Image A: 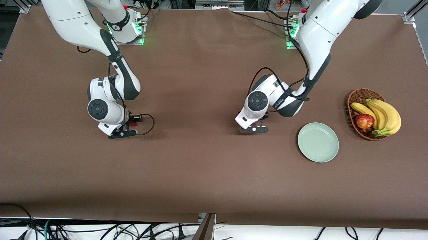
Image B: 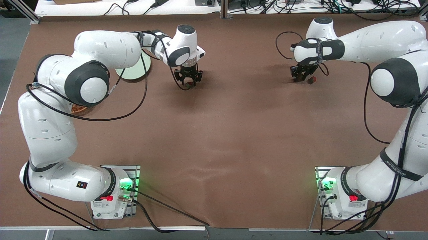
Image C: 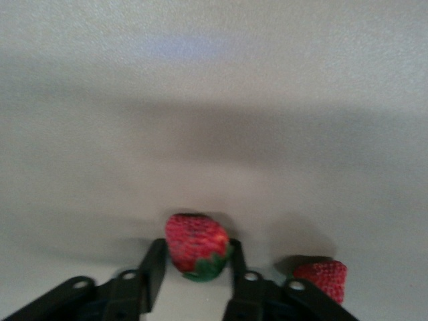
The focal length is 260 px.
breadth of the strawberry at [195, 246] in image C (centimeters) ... 3
